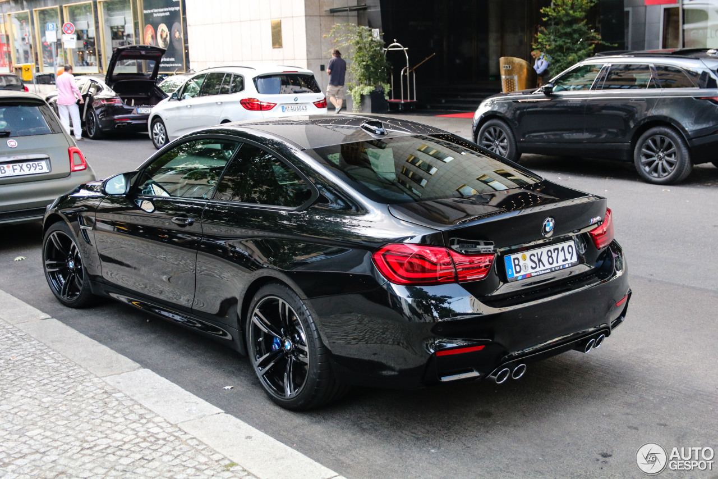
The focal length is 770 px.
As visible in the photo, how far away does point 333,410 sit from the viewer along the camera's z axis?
4129 millimetres

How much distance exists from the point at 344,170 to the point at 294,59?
923 inches

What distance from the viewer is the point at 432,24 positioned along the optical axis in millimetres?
25938

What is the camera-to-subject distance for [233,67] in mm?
15297

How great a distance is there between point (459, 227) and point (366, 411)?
1202 mm

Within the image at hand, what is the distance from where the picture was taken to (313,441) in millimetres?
3777

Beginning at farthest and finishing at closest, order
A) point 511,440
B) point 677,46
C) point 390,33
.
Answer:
point 390,33, point 677,46, point 511,440

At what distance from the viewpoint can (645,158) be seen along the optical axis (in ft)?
36.4

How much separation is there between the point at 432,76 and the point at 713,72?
1612cm

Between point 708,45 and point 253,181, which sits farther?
point 708,45

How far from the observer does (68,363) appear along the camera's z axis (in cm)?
469

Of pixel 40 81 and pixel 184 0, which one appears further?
pixel 40 81

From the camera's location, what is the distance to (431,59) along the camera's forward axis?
25953mm

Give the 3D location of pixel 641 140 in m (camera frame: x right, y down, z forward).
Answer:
(4.05, -1.42, 11.02)

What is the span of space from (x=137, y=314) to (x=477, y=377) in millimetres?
3257

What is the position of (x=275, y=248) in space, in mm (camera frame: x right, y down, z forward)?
(-440, 47, 4039)

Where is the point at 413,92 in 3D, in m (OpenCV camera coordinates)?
(1.76, -4.78, 25.05)

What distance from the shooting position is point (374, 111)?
23750mm

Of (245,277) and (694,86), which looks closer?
(245,277)

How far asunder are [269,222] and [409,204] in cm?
80

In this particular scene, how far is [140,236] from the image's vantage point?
5070 millimetres

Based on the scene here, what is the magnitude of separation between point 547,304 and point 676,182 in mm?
7980

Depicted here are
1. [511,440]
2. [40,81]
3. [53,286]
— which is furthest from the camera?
[40,81]
